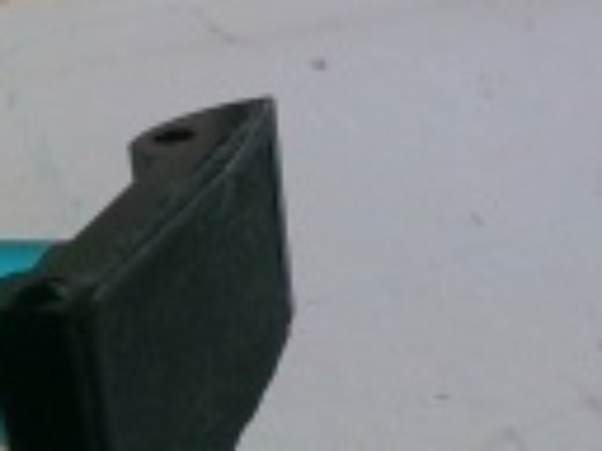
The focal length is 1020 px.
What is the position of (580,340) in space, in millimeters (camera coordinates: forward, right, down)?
(230, 63, 27)

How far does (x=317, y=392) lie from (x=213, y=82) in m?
0.147

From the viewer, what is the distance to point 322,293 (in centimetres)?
25.0

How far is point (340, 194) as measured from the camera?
0.934ft

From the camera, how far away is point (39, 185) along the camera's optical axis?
0.295 metres

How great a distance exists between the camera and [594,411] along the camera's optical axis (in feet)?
0.695

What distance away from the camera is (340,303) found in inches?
9.68

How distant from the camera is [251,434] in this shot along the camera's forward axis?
0.215 m

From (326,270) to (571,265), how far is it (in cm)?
6.1

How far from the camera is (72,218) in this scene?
0.281 meters

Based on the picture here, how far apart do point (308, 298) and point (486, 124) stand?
0.096m

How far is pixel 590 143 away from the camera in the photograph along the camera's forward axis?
0.302 m

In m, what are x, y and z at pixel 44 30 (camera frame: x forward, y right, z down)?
(0.379, -0.086, -0.068)

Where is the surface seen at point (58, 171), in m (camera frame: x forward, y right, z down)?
(0.300, -0.063, -0.016)

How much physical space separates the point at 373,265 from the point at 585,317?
2.12 inches

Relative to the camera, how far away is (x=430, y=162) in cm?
29.7
